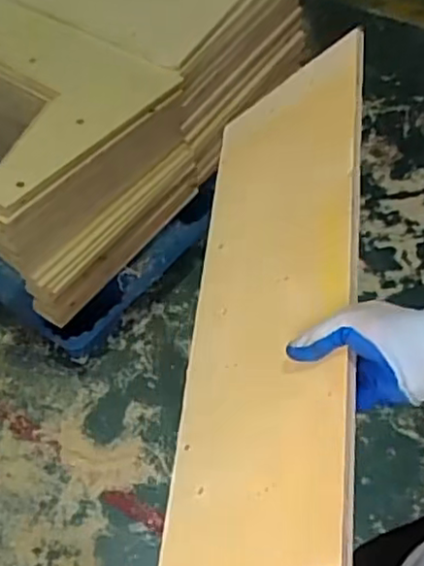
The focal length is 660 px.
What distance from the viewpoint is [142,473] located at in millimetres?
1519

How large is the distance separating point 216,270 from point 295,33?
156.3 cm

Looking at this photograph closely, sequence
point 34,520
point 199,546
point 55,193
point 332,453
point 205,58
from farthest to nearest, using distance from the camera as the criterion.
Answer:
point 205,58, point 34,520, point 55,193, point 199,546, point 332,453

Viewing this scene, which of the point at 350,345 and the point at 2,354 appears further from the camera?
the point at 2,354

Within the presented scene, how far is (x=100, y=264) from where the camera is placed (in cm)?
155.9

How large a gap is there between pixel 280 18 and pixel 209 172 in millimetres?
529

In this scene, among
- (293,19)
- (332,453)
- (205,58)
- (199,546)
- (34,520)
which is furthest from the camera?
(293,19)

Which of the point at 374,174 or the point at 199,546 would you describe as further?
the point at 374,174

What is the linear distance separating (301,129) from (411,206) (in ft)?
4.874

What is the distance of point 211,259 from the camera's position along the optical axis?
2.616ft

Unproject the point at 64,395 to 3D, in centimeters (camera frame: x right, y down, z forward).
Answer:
(-37.7, 28.8, 163.1)

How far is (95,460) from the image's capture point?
1.530 m

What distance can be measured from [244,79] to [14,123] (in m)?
0.694

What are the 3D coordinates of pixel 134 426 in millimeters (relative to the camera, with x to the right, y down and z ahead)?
(-193, 356, 1600)

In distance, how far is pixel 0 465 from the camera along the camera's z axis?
4.913ft

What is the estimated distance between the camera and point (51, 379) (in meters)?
1.650

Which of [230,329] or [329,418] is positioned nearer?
[329,418]

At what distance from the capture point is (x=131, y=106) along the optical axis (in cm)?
142.2

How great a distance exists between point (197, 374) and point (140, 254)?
1.015 m

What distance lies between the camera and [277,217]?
741 millimetres

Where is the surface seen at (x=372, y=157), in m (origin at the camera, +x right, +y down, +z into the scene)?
(0.529, -0.419, 2.311)

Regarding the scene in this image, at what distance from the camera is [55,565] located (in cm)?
137.9

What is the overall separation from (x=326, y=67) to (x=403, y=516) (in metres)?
1.081
